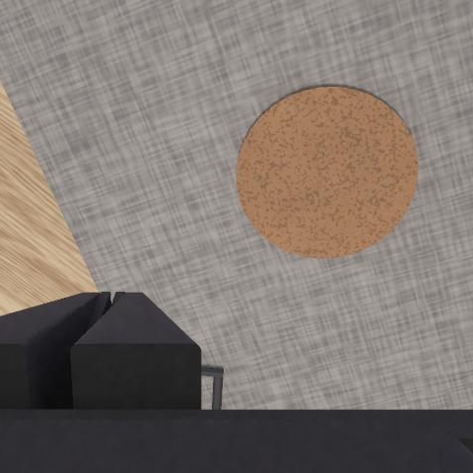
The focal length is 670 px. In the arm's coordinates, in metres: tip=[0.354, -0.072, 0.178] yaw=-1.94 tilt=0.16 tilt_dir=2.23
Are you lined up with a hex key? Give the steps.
Hex key: at (216, 384)
Going straight down, the gripper lands at: (203, 94)
Gap right in the image ≈ 0.010 m
Gap up in the image ≈ -0.191 m
Image right, in the arm's axes = (cos(yaw), sin(yaw)) = (cos(-1.94), sin(-1.94)) = (-0.361, -0.933)
Image up, in the arm's axes = (-sin(yaw), cos(yaw)) = (0.933, -0.361)
Move = gap right × image right + gap up × image up = 0.010 × (-0.361, -0.933) + (-0.191) × (0.933, -0.361) = (-0.182, 0.060) m
Target = tip + move = (0.354, -0.072) + (-0.182, 0.060) = (0.172, -0.012) m
Distance to move = √((-0.182)² + 0.060²) = 0.192 m
Lined up (within 0.02 m)? 0.192 ≥ 0.02, so no
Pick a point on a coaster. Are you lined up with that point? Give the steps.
Coaster: at (326, 171)
Going straight down, the gripper lands at: (203, 94)
Gap right in the image ≈ 0.071 m
Gap up in the image ≈ -0.043 m
Image right, in the arm's axes = (cos(yaw), sin(yaw)) = (cos(-1.94), sin(-1.94)) = (-0.361, -0.933)
Image up, in the arm's axes = (-sin(yaw), cos(yaw)) = (0.933, -0.361)
Move = gap right × image right + gap up × image up = 0.071 × (-0.361, -0.933) + (-0.043) × (0.933, -0.361) = (-0.066, -0.051) m
Target = tip + move = (0.354, -0.072) + (-0.066, -0.051) = (0.288, -0.123) m
Distance to move = √((-0.066)² + (-0.051)²) = 0.083 m
Lined up (within 0.02 m)? 0.083 ≥ 0.02, so no
